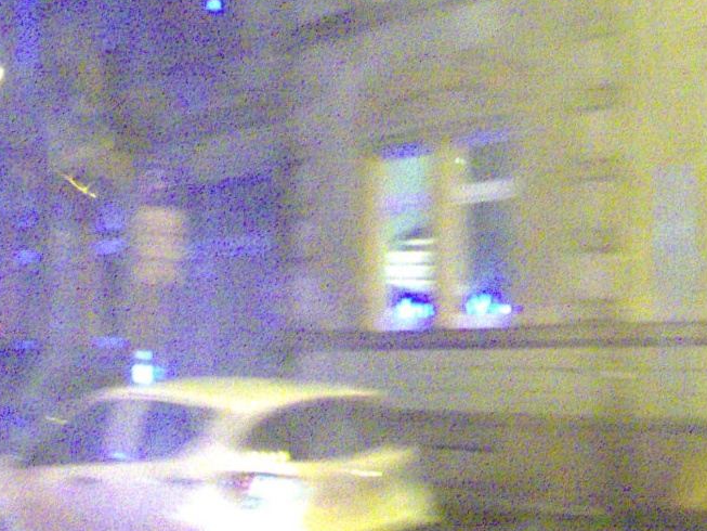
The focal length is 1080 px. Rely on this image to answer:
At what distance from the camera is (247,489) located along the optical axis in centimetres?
599

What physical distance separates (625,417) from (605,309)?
3.12 ft

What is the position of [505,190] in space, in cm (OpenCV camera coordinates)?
(149, -71, 1061)

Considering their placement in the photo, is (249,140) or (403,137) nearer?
(403,137)

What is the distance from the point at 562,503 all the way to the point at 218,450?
14.5ft

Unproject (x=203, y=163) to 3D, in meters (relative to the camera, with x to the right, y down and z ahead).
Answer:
(-1.87, -1.23, 13.73)

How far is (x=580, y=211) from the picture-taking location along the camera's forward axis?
978 cm

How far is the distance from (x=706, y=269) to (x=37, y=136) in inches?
354

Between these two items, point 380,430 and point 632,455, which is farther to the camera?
point 632,455

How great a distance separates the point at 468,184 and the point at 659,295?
2324mm

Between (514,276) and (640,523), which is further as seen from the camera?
(514,276)

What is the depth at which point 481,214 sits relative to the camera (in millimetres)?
10656

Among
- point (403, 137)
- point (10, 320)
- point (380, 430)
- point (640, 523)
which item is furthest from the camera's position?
point (10, 320)

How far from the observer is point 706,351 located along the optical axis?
8.97 m

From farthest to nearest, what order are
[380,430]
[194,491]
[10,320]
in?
[10,320], [380,430], [194,491]

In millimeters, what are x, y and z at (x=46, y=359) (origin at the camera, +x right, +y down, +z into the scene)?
(-4470, 1339, 15889)

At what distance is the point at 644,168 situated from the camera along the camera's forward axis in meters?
9.50

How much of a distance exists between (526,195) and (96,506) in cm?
518

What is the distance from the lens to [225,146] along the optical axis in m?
13.5

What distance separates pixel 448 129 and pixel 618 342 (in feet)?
9.30

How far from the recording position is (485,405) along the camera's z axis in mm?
10299

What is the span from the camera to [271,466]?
19.7ft

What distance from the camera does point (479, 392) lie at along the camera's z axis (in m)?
10.4
